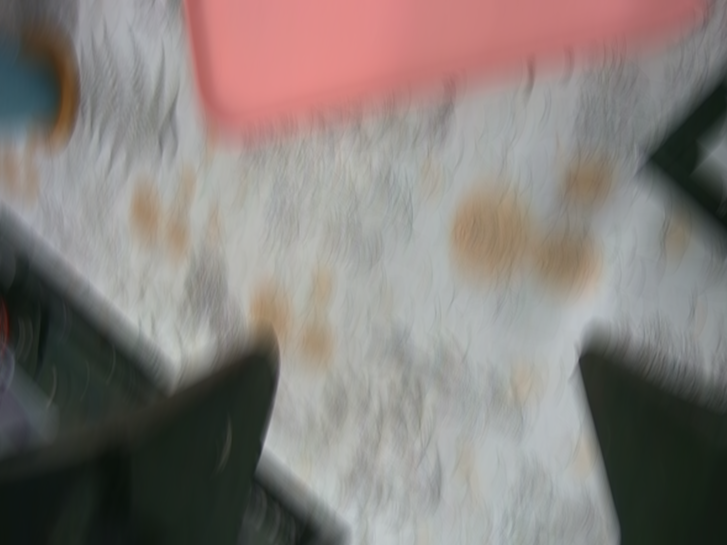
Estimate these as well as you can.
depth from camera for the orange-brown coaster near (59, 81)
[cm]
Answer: The depth is 47.2 cm.
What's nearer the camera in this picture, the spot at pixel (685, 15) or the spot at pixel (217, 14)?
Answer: The spot at pixel (685, 15) is the nearer one.
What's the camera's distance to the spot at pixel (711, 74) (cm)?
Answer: Roughly 19.9 cm.
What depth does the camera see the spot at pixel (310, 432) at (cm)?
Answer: I'd estimate 36.7 cm.
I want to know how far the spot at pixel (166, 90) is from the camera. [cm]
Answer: The depth is 40.2 cm.
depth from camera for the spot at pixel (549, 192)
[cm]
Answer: Looks like 24.5 cm.
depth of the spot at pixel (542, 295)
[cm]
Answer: Looks like 25.4 cm.
